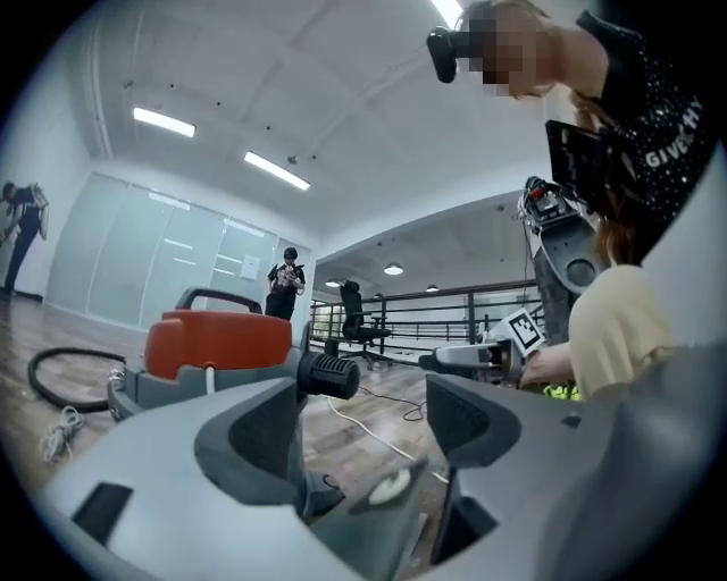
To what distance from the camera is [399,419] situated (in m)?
0.778

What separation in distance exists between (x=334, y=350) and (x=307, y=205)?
12.342 ft

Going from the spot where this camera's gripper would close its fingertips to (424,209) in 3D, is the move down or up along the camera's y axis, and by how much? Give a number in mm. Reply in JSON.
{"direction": "up", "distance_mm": 1374}

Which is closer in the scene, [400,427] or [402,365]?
[400,427]

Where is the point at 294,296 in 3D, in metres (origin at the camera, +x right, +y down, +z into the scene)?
(-1.105, 0.093, 2.625)

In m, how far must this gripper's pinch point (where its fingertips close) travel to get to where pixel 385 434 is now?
0.803

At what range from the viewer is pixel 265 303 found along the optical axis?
332.1 cm

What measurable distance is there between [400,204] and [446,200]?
86.7 cm

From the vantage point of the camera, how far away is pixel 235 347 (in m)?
0.168

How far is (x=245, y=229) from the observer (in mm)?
3109

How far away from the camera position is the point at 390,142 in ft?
8.820

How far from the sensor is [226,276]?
2.785 meters

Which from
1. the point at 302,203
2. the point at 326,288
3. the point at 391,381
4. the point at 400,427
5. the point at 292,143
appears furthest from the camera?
the point at 326,288

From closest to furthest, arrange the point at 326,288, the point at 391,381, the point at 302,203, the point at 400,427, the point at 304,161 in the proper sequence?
the point at 400,427
the point at 391,381
the point at 304,161
the point at 302,203
the point at 326,288

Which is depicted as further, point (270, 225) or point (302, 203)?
point (302, 203)

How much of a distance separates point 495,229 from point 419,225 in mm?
3187

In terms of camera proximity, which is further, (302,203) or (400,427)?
(302,203)

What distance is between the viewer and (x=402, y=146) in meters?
2.743

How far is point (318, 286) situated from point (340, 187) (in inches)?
155.17

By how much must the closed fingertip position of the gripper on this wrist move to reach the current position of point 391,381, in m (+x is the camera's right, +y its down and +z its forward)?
(0.244, 0.790, 1.359)

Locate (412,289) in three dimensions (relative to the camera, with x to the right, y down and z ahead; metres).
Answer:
(2.113, -0.044, 7.261)

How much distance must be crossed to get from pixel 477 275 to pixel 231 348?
23.436 feet

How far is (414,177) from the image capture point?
9.082 ft

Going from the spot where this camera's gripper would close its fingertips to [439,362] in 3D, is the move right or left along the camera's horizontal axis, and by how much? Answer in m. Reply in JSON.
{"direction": "right", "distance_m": 0.116}

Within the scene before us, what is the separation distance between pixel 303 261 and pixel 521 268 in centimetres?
711.7

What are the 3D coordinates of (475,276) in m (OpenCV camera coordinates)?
(4.195, -0.554, 5.806)

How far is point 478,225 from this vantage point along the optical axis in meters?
4.035
